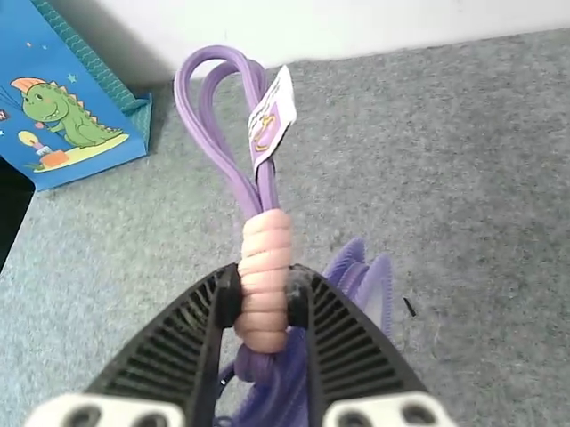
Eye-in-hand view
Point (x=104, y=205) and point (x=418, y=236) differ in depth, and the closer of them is point (x=418, y=236).
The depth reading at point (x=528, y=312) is 24.9 cm.
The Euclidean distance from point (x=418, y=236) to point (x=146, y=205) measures 26.8 cm.
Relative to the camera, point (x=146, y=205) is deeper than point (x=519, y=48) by 10.9 cm.
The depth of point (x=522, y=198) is 27.4 cm.
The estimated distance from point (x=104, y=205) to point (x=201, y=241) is 13.2 cm.
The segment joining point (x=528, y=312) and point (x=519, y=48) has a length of 19.6 cm.
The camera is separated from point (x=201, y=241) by 38.2 cm.
